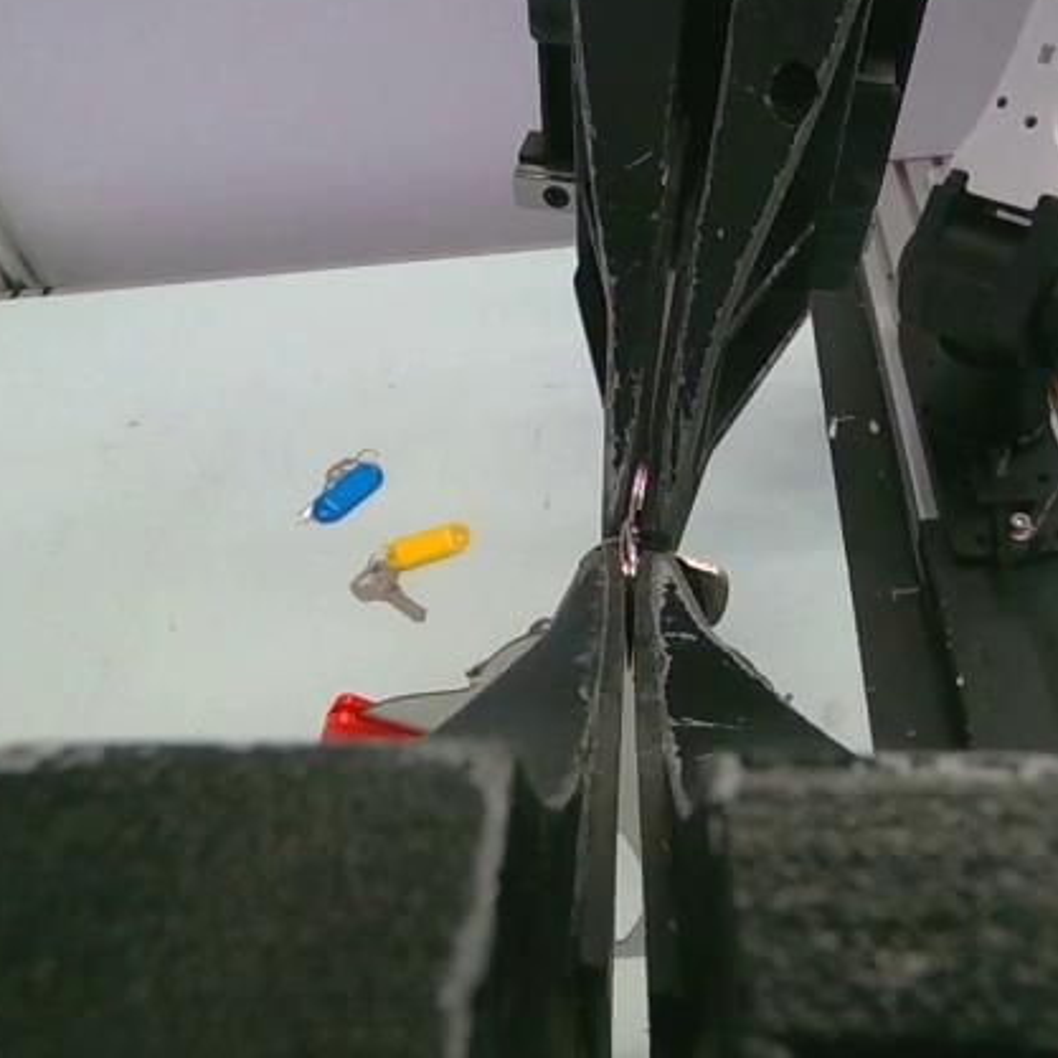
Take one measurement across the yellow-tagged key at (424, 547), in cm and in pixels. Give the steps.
Real size ≈ 4.9 cm
Endpoints: (386, 559), (471, 533)
Size in pixels = √((471 - 386)² + (559 - 533)²) = 89 px
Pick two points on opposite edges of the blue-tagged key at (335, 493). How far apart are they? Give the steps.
Real size ≈ 5.6 cm
Endpoints: (303, 522), (374, 461)
Size in pixels = √((374 - 303)² + (522 - 461)²) = 94 px
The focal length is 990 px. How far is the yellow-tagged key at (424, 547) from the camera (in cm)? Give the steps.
Depth = focal length × real size / size in pixels = 990 × 4.9 / 89 = 54.5 cm
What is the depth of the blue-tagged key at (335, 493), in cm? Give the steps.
Depth = focal length × real size / size in pixels = 990 × 5.6 / 94 = 59.0 cm
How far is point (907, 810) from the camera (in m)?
0.033
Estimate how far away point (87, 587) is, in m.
0.573
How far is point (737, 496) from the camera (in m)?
0.560
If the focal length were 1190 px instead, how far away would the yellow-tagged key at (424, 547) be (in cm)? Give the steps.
Depth = focal length × real size / size in pixels = 1190 × 4.9 / 89 = 65.5 cm
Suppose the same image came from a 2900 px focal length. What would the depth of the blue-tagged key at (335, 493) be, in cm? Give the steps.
Depth = focal length × real size / size in pixels = 2900 × 5.6 / 94 = 172.8 cm
